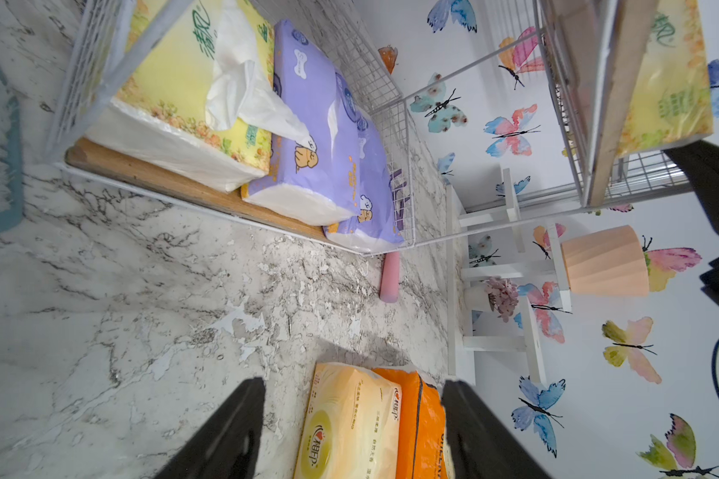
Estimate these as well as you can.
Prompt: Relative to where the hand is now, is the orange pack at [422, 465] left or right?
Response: Right

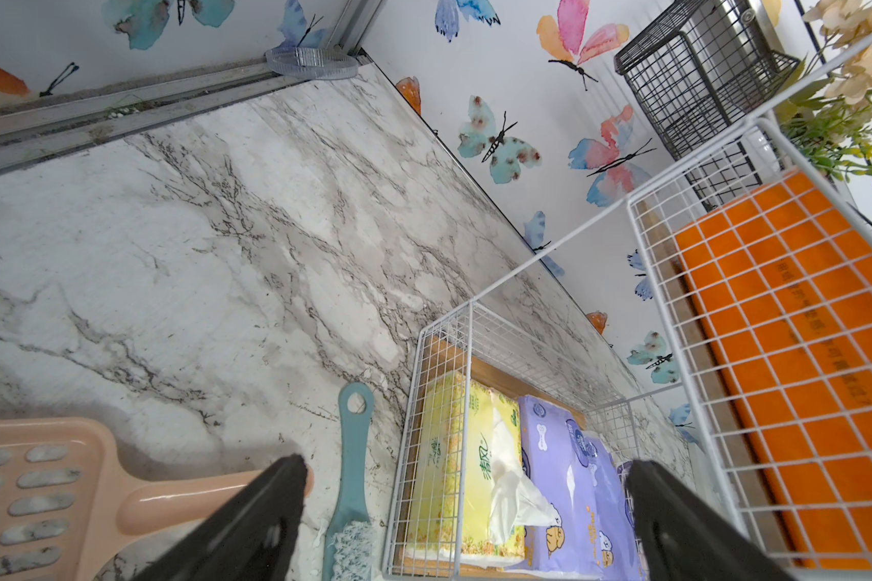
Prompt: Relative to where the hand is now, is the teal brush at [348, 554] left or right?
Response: Left

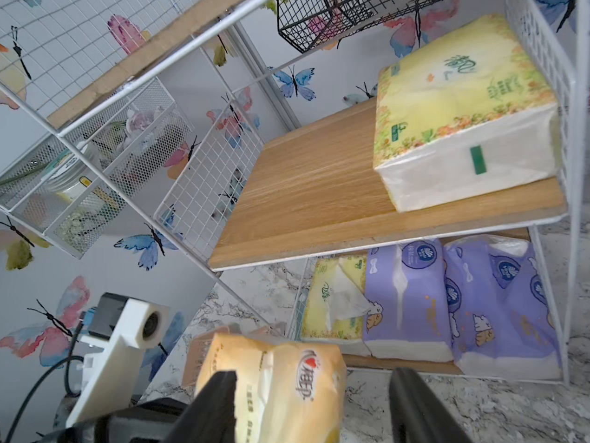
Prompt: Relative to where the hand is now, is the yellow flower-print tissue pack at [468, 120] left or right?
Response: Right

